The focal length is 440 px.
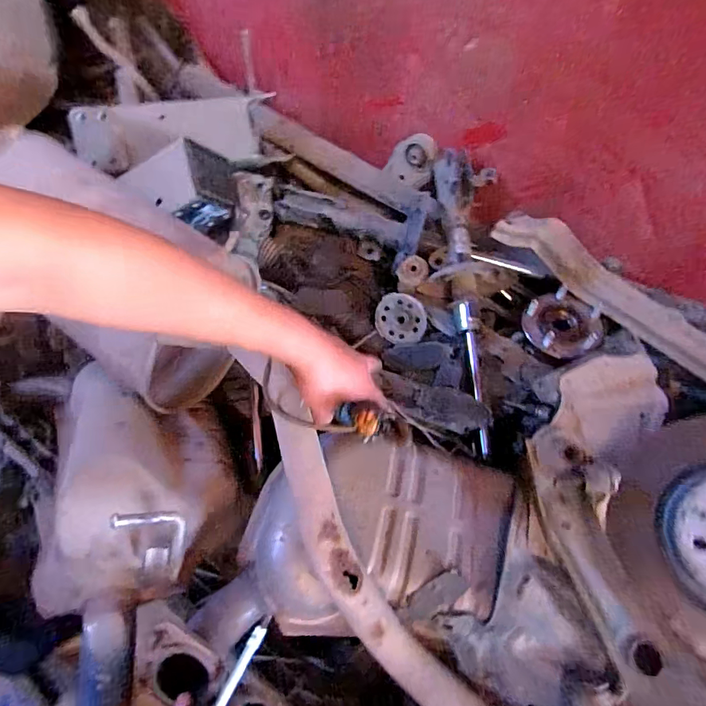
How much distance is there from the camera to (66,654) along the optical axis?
0.789 meters

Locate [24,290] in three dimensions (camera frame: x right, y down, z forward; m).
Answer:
(-0.184, -0.035, 0.249)

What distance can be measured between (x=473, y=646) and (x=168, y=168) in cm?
83.2

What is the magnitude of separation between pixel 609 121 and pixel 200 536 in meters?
0.853

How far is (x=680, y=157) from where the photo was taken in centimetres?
66.3

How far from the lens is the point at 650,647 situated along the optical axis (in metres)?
0.517

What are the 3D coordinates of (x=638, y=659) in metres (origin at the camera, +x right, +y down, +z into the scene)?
(0.328, 0.352, 0.511)

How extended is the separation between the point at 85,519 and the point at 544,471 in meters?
0.562

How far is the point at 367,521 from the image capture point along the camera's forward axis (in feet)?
1.744

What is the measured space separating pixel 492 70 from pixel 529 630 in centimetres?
82.4

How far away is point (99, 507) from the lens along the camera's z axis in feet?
1.743

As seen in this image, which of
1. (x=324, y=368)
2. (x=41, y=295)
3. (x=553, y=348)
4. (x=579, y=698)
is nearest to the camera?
(x=41, y=295)

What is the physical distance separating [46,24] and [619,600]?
1798 millimetres

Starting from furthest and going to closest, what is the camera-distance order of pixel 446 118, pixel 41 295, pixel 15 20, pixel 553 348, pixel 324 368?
pixel 15 20 > pixel 446 118 > pixel 553 348 > pixel 324 368 > pixel 41 295

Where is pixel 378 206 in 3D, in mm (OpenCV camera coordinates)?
(56, -325, 984)

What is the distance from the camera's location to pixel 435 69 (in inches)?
31.46

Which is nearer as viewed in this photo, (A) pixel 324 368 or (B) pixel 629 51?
(A) pixel 324 368

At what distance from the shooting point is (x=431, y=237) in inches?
34.41

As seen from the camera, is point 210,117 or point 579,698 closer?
point 579,698

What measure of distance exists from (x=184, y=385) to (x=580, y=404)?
609 millimetres

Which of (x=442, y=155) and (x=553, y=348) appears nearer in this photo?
(x=553, y=348)

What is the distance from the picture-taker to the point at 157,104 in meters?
0.850

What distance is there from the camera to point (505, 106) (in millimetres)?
763
